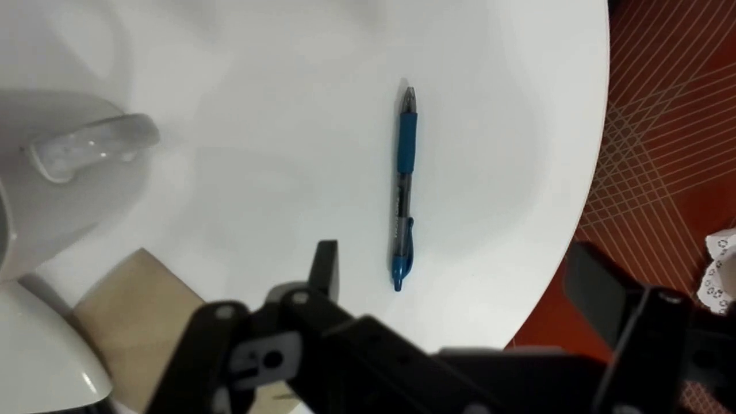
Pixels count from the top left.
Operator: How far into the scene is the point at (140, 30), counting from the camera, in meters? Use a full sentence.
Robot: The distance between the lens and the point at (140, 30) is 0.248 m.
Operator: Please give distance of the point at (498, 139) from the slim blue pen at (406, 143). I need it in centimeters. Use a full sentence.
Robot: The estimated distance from the slim blue pen at (406, 143) to the point at (498, 139) is 6.6 cm.
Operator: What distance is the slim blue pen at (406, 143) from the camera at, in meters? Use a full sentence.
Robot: The slim blue pen at (406, 143) appears at a camera distance of 0.274 m.
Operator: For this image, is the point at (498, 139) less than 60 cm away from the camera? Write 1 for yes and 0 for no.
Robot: 1
